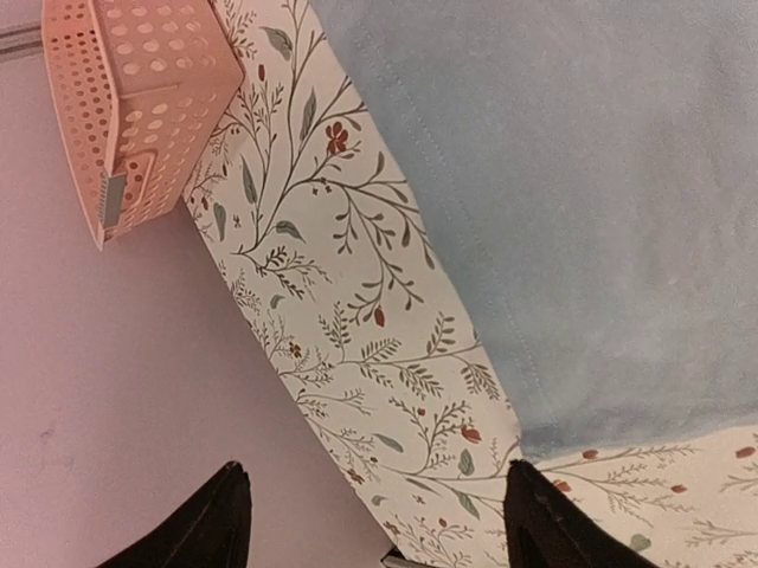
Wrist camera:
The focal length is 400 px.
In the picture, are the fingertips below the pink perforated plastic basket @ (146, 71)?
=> Yes.
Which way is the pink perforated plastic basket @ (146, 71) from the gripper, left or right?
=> Left.
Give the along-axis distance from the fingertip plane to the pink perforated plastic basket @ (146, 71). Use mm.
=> Roughly 129 mm.
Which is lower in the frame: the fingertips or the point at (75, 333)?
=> The fingertips.
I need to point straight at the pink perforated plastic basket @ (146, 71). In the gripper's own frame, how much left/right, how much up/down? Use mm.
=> 116 mm left / 112 mm up.
